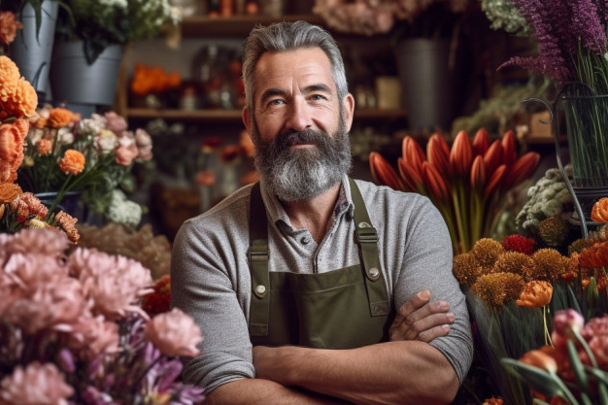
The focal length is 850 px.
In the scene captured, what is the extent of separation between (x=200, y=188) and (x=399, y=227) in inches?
126

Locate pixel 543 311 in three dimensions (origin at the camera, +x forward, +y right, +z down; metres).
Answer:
(1.23, 0.35, 0.16)

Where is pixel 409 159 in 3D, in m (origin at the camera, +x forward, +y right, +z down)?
(2.00, 0.25, -0.10)

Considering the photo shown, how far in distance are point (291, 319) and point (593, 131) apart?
0.69m

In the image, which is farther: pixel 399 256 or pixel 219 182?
pixel 219 182

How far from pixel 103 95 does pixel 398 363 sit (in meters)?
1.53

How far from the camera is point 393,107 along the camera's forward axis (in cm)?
452

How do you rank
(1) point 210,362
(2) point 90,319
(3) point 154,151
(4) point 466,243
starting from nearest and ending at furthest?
(2) point 90,319, (1) point 210,362, (4) point 466,243, (3) point 154,151

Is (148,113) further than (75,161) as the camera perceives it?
Yes

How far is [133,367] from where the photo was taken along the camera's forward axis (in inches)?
34.8

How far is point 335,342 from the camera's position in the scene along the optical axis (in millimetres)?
1622

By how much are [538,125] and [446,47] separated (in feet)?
4.51

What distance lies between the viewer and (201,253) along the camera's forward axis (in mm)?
1682

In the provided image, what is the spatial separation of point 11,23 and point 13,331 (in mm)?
1381

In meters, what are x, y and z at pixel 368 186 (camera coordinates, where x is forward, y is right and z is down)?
(1.85, 0.14, -0.03)

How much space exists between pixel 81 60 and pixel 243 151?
7.62ft

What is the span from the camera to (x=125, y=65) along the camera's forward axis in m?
4.74

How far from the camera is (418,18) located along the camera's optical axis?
3.75m

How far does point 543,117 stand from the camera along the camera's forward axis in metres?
2.50

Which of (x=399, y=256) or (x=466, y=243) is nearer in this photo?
(x=399, y=256)

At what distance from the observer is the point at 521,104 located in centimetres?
282

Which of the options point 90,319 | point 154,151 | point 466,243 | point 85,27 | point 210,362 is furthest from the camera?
point 154,151

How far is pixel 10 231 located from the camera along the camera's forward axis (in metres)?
1.49
